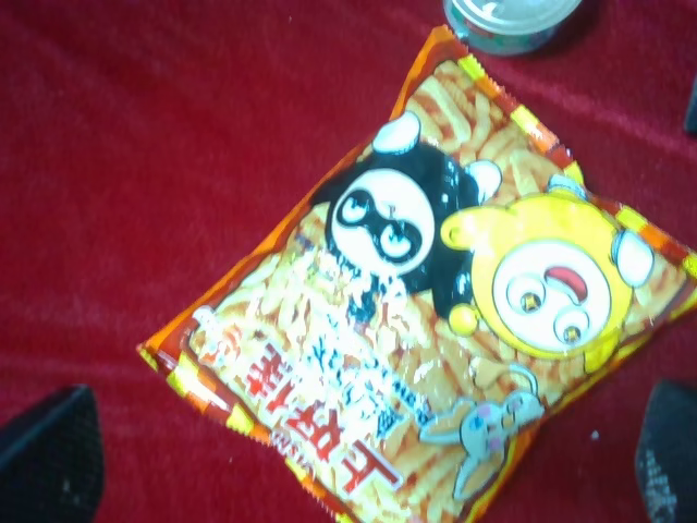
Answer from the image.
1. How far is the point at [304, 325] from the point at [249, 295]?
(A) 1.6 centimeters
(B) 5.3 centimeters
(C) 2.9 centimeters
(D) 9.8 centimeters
(C)
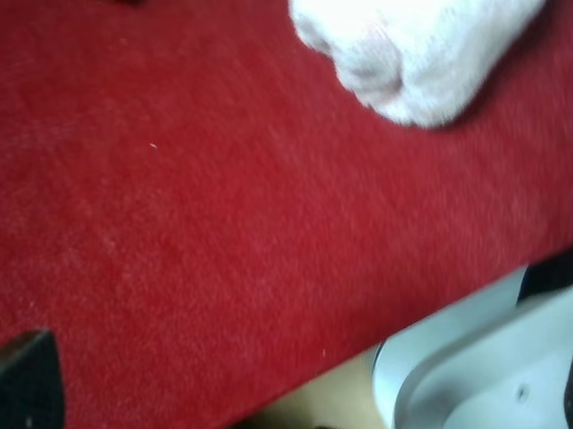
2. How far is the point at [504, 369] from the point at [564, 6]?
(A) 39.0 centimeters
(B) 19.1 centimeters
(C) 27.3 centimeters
(C)
